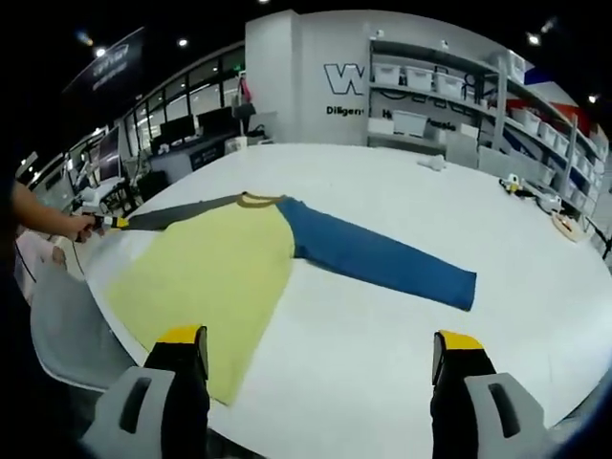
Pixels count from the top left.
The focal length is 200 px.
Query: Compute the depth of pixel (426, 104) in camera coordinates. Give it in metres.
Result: 1.84 m
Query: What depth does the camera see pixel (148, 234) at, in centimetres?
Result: 40 cm
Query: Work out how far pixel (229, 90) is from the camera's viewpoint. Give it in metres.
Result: 2.71 m
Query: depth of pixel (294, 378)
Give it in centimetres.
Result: 17 cm
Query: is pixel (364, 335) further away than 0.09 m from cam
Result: yes
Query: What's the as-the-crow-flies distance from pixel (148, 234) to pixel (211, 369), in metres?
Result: 0.43 m
